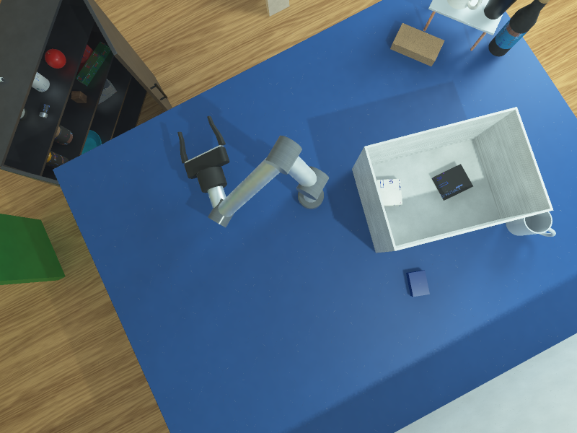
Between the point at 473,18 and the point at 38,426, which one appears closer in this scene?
the point at 473,18

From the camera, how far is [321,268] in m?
1.06

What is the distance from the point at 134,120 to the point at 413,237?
168.8 centimetres

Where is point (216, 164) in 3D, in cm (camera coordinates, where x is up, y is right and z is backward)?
(14.0, -19.5, -98.6)

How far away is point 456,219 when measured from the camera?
3.494ft

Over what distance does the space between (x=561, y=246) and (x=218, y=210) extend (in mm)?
982

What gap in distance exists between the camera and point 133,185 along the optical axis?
1116 mm

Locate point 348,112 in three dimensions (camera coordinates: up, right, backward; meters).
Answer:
(0.321, 0.183, -1.119)

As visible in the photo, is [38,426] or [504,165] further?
[38,426]

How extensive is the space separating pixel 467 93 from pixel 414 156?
262 millimetres

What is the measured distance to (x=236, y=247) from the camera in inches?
42.59

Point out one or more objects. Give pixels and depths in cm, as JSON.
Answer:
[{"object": "mug", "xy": [534, 224], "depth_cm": 104.3}, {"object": "block", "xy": [417, 283], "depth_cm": 102.6}, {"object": "box", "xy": [452, 182], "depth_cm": 105.1}]

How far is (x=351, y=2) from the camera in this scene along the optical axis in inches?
82.50

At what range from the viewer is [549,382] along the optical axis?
0.88 m

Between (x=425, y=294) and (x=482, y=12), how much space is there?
814mm

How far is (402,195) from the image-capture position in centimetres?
107.9

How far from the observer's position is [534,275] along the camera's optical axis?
1041 millimetres

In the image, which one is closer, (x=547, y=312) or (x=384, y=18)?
(x=547, y=312)
